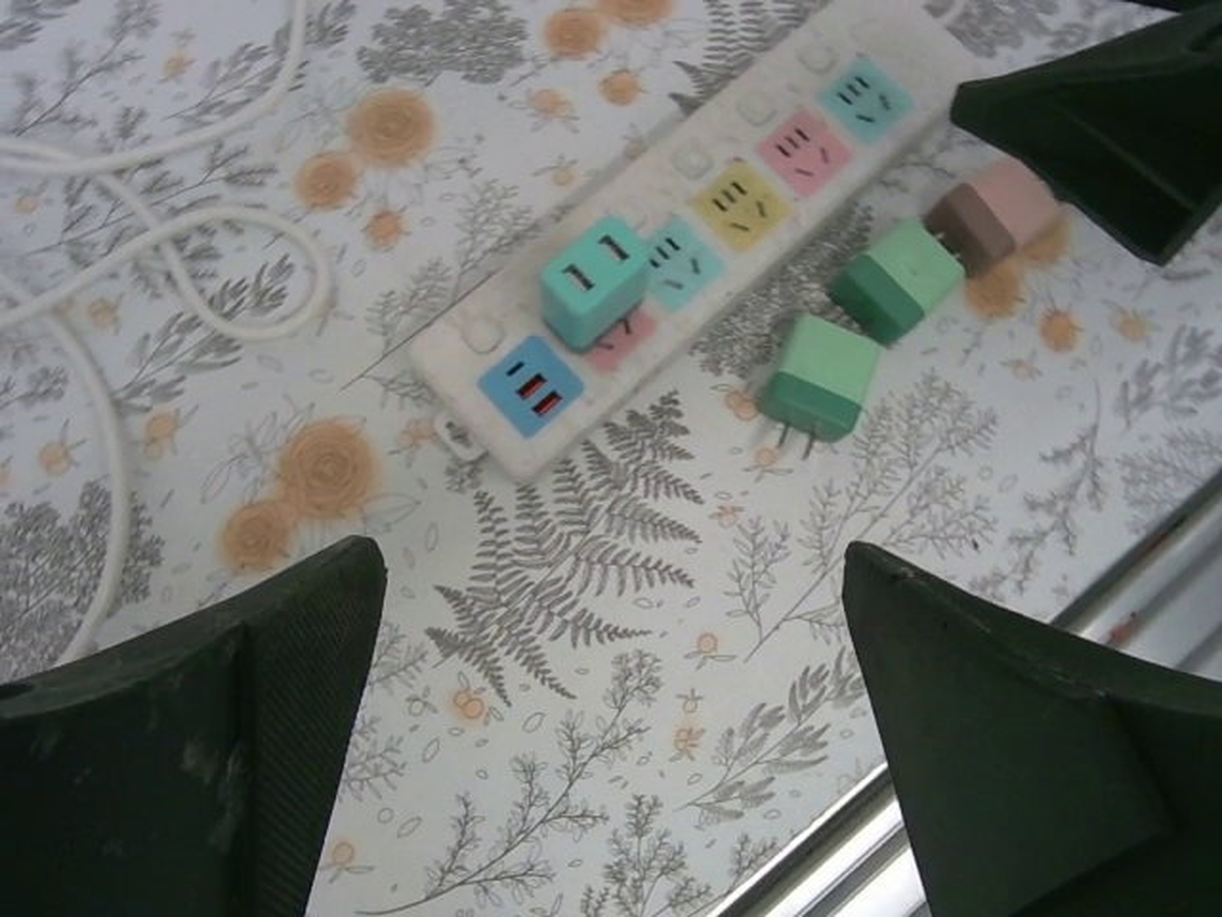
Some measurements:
will need to grip the blue USB block seen at column 596, row 281, how wide is it
Use a full sentence.
=> The blue USB block seen at column 596, row 281 measures 5.0 cm across.
Which one is deeper in the image, the blue USB block seen at column 596, row 281 or the floral table cover? Use a full sentence.
=> Comparing the floral table cover with the blue USB block seen at column 596, row 281, the object at greater depth is the floral table cover.
